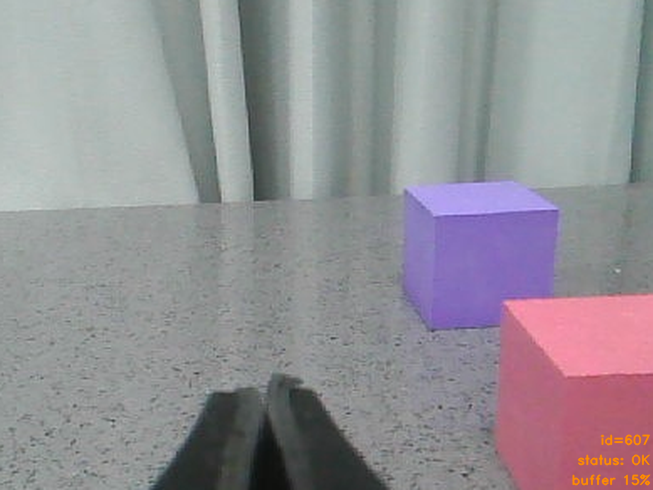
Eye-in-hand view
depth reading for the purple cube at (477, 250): 40 centimeters.
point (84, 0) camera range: 59 centimeters.
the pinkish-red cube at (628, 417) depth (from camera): 24 centimeters.
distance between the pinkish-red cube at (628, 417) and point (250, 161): 46 centimeters.
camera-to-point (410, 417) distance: 33 centimeters.
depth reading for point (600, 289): 46 centimeters.
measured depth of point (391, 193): 69 centimeters.
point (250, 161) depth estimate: 66 centimeters.
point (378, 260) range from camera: 52 centimeters.
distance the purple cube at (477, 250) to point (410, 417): 10 centimeters.
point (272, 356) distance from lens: 38 centimeters.
